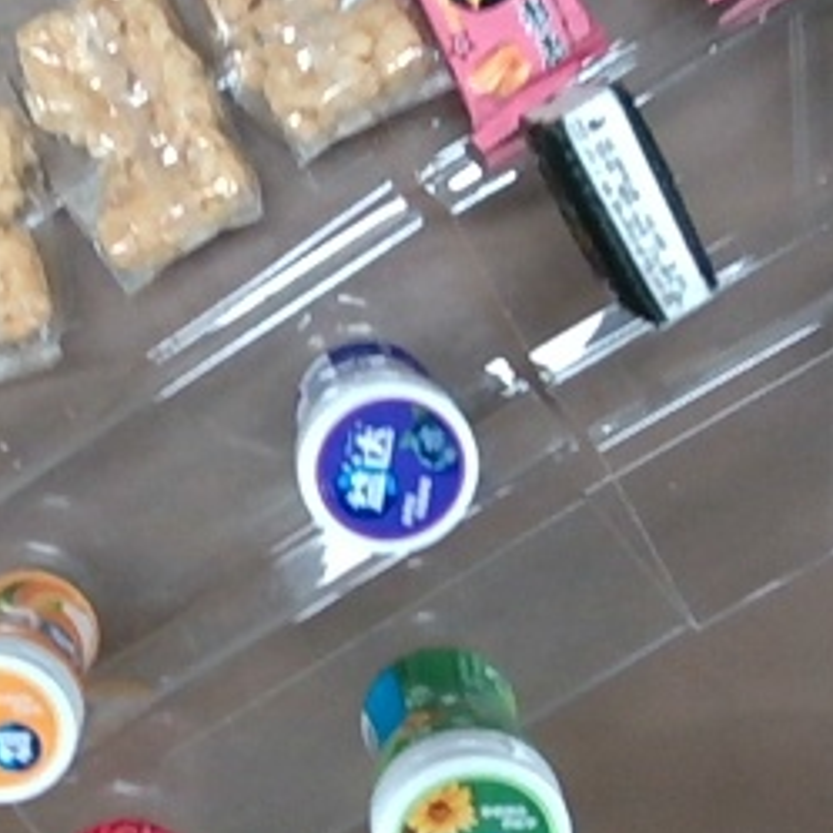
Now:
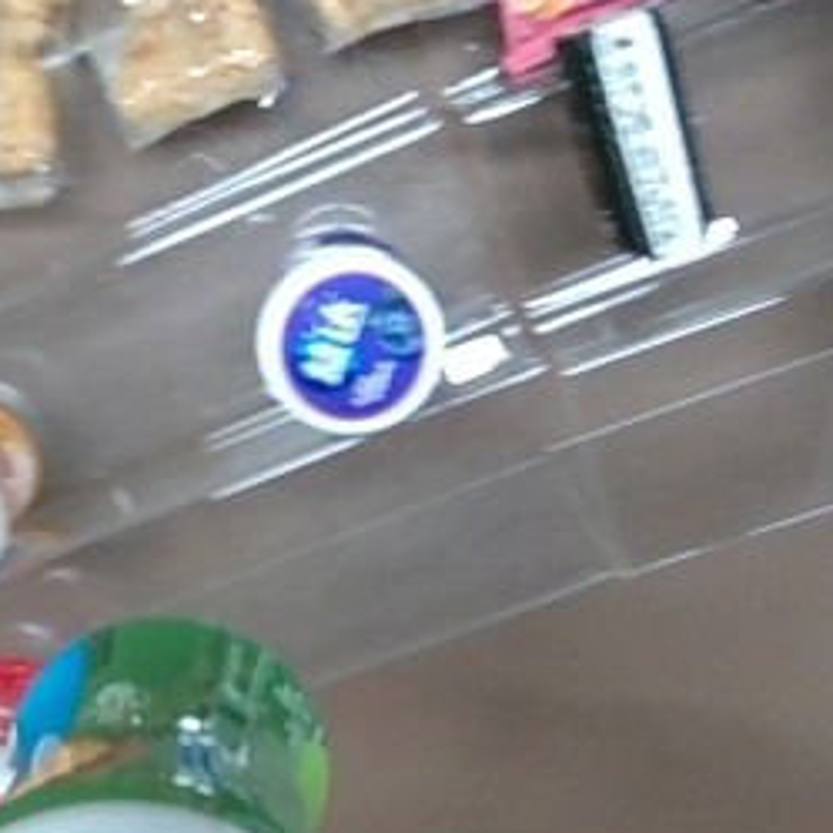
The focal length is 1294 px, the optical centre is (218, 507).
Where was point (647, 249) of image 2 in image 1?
[658, 313]
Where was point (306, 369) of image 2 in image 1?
[349, 500]
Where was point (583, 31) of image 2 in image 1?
[554, 117]
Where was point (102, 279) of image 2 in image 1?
[124, 427]
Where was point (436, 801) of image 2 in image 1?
out of view
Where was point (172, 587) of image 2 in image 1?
[245, 695]
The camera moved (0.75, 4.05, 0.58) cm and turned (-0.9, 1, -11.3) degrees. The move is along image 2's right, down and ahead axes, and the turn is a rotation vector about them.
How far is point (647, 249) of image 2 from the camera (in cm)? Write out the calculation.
Same point in image 1: (658, 313)
Lens distortion: small
With the camera's turn undone = (658, 313) rotated by (0.9, -1, 11.3) degrees = (665, 381)
Disparity in y = 381 − 249 = 132 px
Pixels from centre = 381 − 507 = -126 px
Depth = (focal length × move down − pixels from centre × move ahead) ÷ disparity = (1294 × 4.05 − (-126) × 0.58) ÷ 132 = (5240.7 − (-73.08)) ÷ 132 = 5313.78 ÷ 132 = 40.3 cm
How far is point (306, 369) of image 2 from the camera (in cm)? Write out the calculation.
Same point in image 1: (349, 500)
Lens distortion: small
With the camera's turn undone = (349, 500) rotated by (0.9, -1, 11.3) degrees = (327, 503)
Disparity in y = 503 − 369 = 134 px
Pixels from centre = 503 − 507 = -4 px
Depth = (focal length × move down − pixels from centre × move ahead) ÷ disparity = (1294 × 4.05 − (-4) × 0.58) ÷ 134 = (5240.7 − (-2.32)) ÷ 134 = 5243.02 ÷ 134 = 39.1 cm
